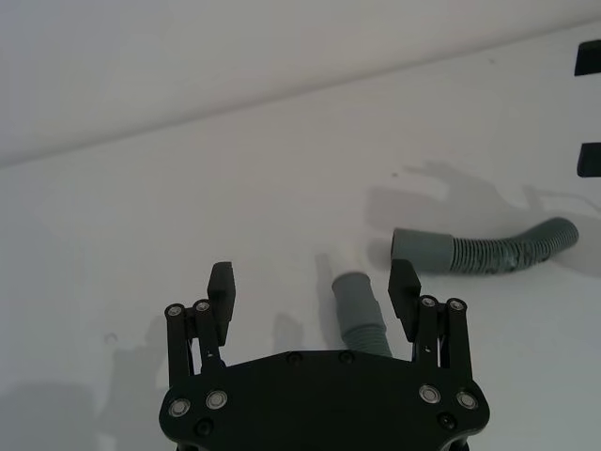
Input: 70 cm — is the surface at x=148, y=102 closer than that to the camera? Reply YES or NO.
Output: YES
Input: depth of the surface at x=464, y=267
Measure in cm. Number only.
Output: 22.9
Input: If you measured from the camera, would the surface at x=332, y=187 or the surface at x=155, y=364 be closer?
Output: surface at x=155, y=364
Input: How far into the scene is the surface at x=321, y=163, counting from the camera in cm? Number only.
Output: 31.0
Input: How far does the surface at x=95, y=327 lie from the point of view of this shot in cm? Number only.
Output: 20.1
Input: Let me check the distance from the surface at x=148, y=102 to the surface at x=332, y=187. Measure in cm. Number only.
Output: 17.9
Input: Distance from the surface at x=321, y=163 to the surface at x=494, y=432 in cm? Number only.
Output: 21.6
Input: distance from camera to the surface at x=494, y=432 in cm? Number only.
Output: 18.4
